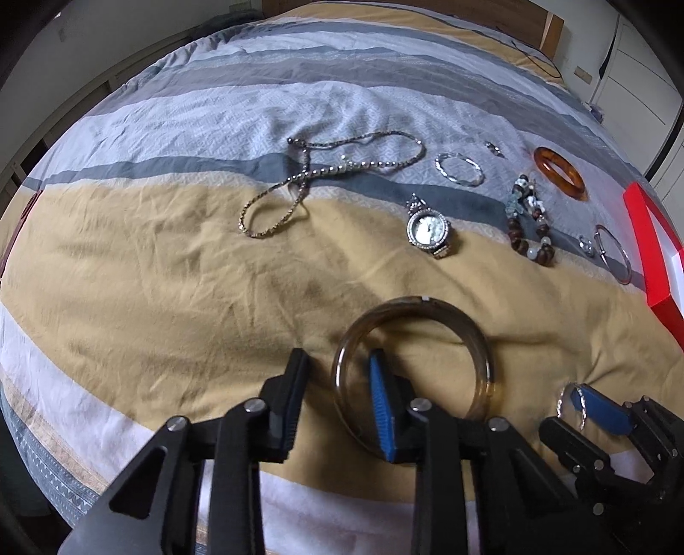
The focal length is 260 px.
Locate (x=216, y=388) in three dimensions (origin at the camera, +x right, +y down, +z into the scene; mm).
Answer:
(-56, 46, 104)

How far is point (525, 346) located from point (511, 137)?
0.244m

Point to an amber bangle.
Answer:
(558, 170)

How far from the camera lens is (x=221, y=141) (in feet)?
0.603

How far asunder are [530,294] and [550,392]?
0.186 feet

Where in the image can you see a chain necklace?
(308, 175)

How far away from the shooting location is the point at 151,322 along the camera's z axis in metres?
0.116

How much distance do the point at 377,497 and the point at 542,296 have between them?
0.136m

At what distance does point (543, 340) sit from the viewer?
4.32 inches

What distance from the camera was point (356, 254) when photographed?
0.136 m

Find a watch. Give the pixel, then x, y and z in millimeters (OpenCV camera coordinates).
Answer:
[427, 228], at (50, -33, 140)

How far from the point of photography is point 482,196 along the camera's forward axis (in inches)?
6.21

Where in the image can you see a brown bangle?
(475, 341)

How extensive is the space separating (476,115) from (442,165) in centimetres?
14.2

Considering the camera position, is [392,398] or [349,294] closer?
[392,398]

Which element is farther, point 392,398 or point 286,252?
point 286,252

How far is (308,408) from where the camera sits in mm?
101

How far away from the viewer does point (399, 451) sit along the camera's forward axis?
6.4cm

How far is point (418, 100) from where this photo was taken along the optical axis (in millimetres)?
226

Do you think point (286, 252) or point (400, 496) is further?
point (286, 252)

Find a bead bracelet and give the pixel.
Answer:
[528, 226]

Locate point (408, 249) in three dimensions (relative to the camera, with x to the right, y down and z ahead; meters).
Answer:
(0.037, -0.020, 0.136)
